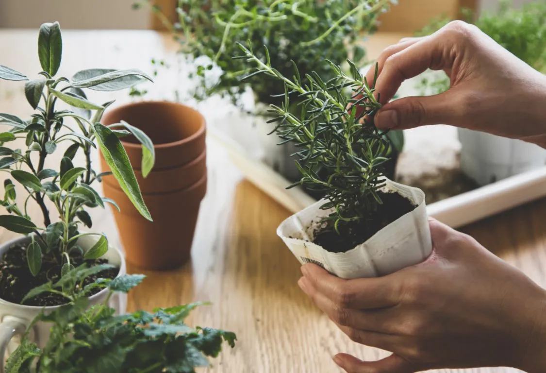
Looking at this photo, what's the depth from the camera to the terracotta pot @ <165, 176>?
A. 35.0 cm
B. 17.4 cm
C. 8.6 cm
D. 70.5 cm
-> D
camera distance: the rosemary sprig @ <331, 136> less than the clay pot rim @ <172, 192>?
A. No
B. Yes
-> B
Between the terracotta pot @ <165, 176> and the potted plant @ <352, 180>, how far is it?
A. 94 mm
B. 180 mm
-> B
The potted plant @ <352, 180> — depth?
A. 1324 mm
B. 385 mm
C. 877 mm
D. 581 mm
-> D
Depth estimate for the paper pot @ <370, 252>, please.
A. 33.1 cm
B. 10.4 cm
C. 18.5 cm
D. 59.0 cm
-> D
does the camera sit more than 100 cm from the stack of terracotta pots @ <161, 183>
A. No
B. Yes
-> A
